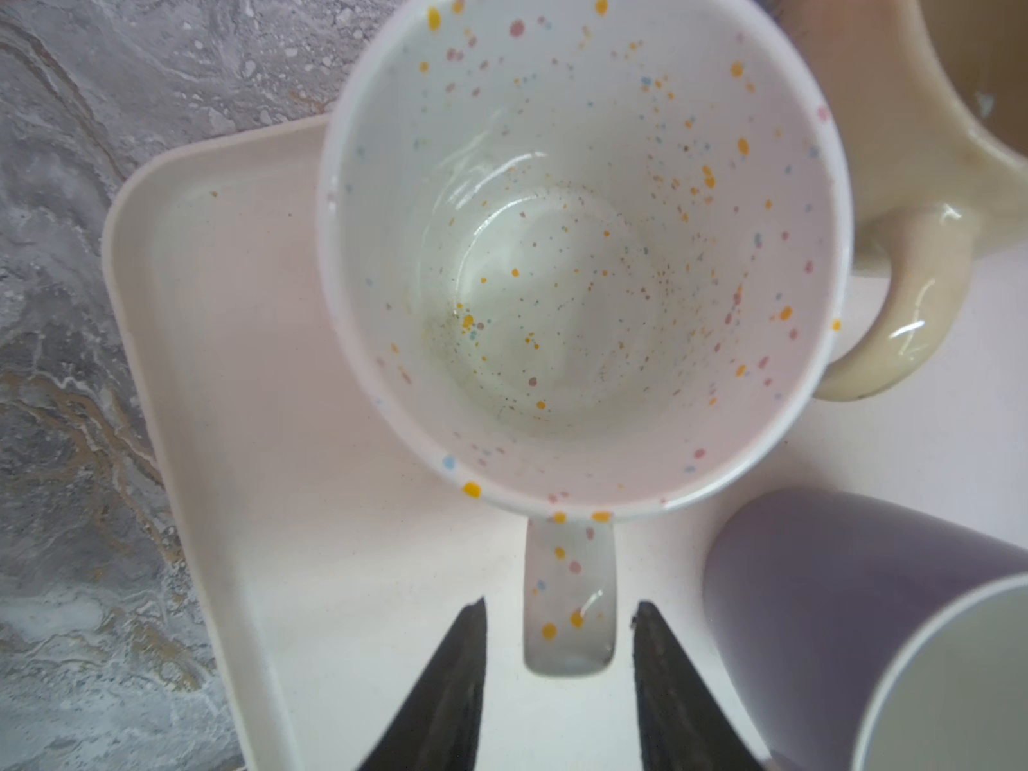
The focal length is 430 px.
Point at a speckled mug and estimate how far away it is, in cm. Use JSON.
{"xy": [584, 196], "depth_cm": 14.3}
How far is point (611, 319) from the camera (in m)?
0.150
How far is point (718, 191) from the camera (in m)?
0.098
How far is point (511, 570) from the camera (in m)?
0.166
